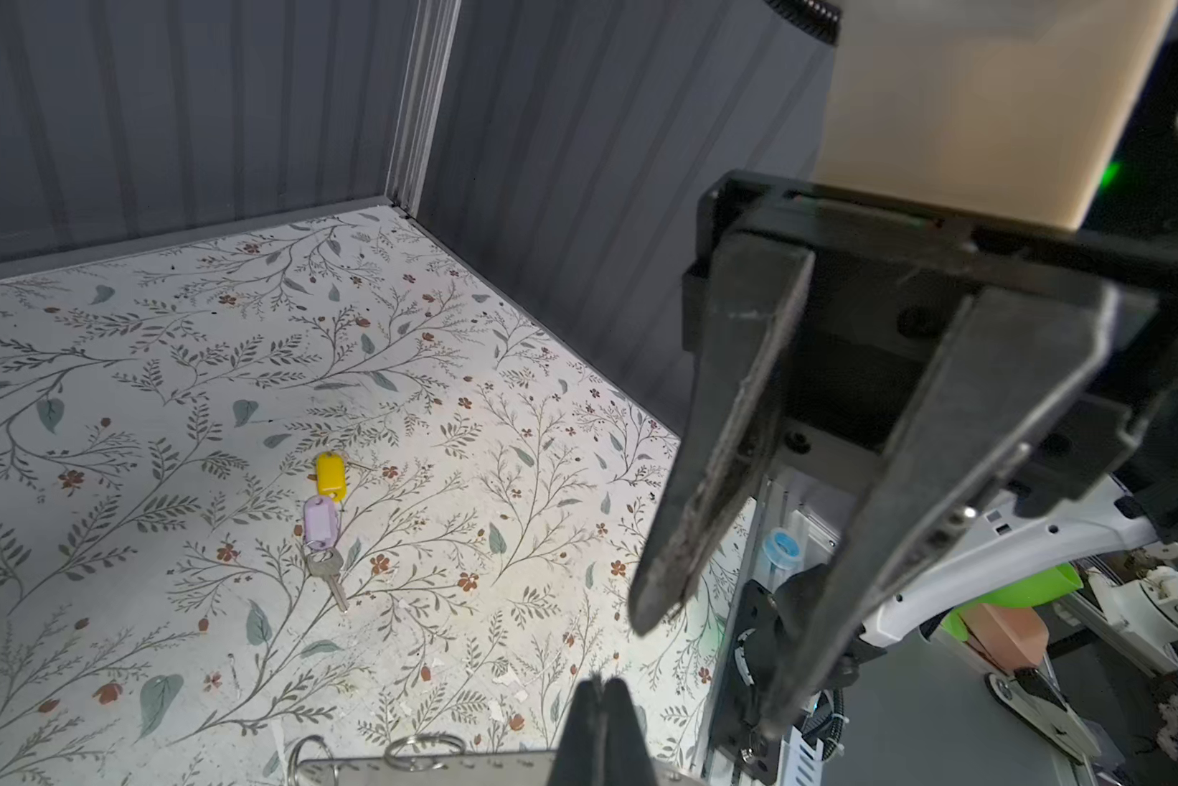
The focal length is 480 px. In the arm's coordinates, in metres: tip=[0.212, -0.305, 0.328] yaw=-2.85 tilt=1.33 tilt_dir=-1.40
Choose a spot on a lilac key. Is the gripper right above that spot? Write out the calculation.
Lilac key: pixel (320, 520)
Where the gripper would land: below the image
Offset right in the image ≈ -0.116 m
Offset up in the image ≈ 0.215 m
Image right, in the arm's axes = (cos(yaw), sin(yaw)) = (cos(-2.85), sin(-2.85)) = (-0.958, -0.287)
Image up, in the arm's axes = (-sin(yaw), cos(yaw)) = (0.287, -0.958)
Move = offset right × image right + offset up × image up = -0.116 × (-0.958, -0.287) + 0.215 × (0.287, -0.958) = (0.173, -0.173) m
Target = tip + move = (0.212, -0.305) + (0.173, -0.173) = (0.385, -0.478) m
Length of the move = √(0.173² + (-0.173)²) = 0.245 m
Lined up (within 0.02 m)? 0.245 ≥ 0.02, so no
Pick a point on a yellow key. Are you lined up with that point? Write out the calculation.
Yellow key: pixel (329, 471)
Where the gripper would land: below the image
Offset right in the image ≈ -0.125 m
Offset up in the image ≈ 0.261 m
Image right, in the arm's axes = (cos(yaw), sin(yaw)) = (cos(-2.85), sin(-2.85)) = (-0.958, -0.287)
Image up, in the arm's axes = (-sin(yaw), cos(yaw)) = (0.287, -0.958)
Move = offset right × image right + offset up × image up = -0.125 × (-0.958, -0.287) + 0.261 × (0.287, -0.958) = (0.195, -0.214) m
Target = tip + move = (0.212, -0.305) + (0.195, -0.214) = (0.407, -0.519) m
Length of the move = √(0.195² + (-0.214)²) = 0.290 m
Lined up (within 0.02 m)? 0.290 ≥ 0.02, so no
